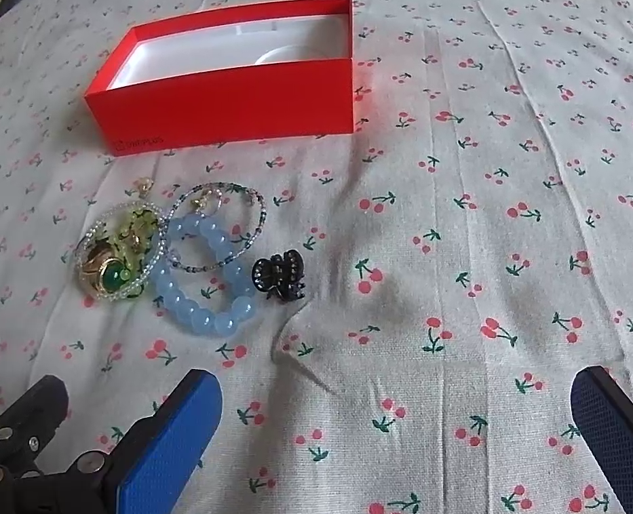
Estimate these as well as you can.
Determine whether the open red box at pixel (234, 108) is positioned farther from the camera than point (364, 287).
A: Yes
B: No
A
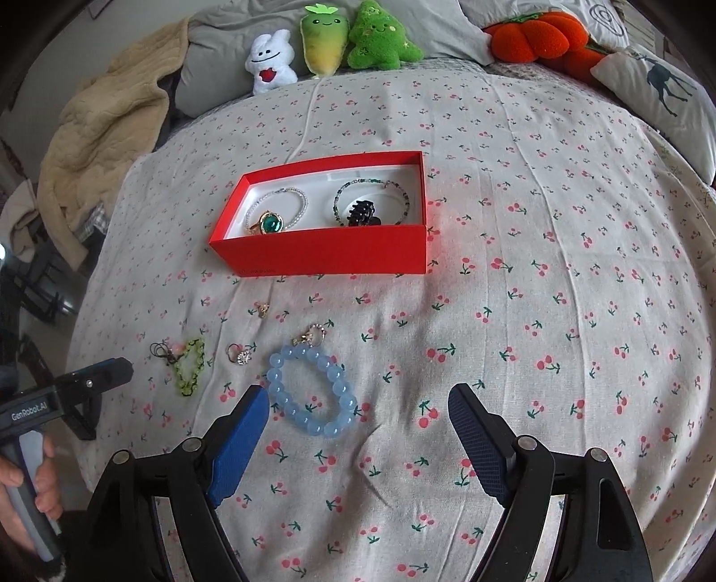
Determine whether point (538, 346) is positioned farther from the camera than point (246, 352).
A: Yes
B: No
B
